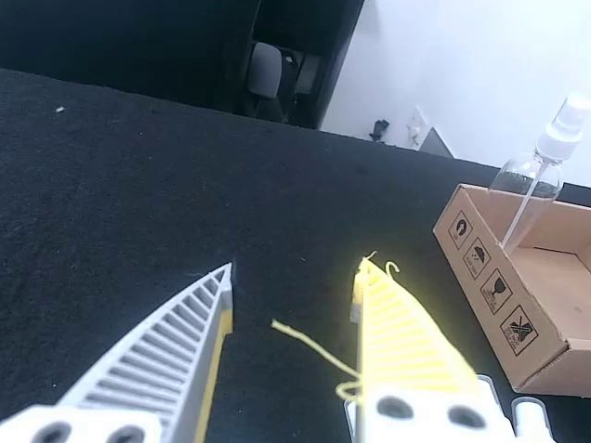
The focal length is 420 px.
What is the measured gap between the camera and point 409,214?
0.379 m

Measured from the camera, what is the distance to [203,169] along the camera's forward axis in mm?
357

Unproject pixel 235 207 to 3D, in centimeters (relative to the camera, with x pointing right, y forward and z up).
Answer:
(-4.7, 32.9, 1.1)

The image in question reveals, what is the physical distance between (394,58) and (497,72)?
49.8cm

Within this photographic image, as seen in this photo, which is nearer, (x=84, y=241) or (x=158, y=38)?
(x=84, y=241)

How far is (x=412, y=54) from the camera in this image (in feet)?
5.015

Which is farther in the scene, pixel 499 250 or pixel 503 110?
pixel 503 110

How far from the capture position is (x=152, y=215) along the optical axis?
0.985 feet

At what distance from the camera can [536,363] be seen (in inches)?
9.50

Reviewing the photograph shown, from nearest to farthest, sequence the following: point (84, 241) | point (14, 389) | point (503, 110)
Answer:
point (14, 389) → point (84, 241) → point (503, 110)

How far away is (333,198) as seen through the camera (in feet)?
1.217

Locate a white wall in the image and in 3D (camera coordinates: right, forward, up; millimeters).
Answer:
(482,63), at (526, 1201, 445)

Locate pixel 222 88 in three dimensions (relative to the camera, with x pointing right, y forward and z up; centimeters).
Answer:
(-12.0, 69.2, 21.9)

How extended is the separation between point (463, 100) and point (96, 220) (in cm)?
123.2

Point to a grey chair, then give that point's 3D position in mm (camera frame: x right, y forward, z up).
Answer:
[266, 71], at (-56, 809, 288)

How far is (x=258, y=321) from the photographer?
9.97 inches

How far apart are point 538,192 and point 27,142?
383mm

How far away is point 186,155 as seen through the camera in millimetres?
366

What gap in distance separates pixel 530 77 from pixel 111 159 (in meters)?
1.046
